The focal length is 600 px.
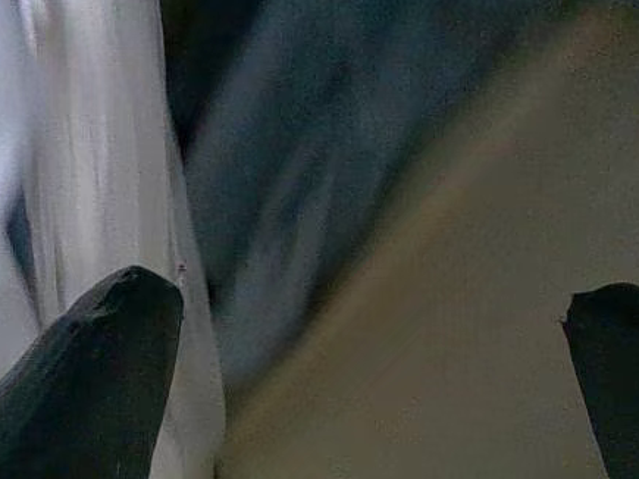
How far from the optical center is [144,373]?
0.081 meters

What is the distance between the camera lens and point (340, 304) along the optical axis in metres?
0.327

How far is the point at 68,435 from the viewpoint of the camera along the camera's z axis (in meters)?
0.061

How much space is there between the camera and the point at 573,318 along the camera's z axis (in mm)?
99

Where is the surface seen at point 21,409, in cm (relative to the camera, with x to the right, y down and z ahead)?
(-3.1, 1.7, 6.1)

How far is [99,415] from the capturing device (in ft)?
0.218

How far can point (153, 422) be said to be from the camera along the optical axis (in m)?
0.087

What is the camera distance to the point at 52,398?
0.062 meters

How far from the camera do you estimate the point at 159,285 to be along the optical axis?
3.65 inches

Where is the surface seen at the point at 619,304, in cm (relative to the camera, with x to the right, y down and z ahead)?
(4.4, 1.0, 8.7)

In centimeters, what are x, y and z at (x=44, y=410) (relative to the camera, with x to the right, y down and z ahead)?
(-2.8, 1.8, 6.1)

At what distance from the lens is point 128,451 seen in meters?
0.076
